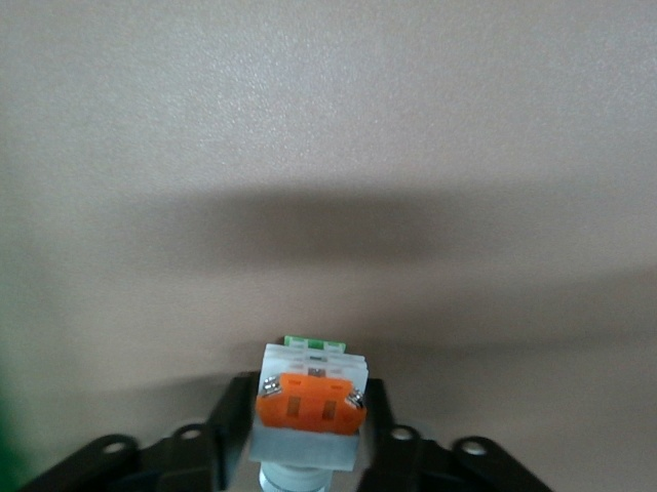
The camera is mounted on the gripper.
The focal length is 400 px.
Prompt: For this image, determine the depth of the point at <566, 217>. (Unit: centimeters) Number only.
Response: 14.6

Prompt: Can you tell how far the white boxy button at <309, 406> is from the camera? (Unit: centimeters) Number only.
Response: 12.7

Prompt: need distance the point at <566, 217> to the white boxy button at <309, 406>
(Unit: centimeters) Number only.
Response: 11.4

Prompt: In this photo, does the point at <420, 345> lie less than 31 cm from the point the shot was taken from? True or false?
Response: True

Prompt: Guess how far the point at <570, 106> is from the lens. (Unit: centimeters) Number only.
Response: 13.6

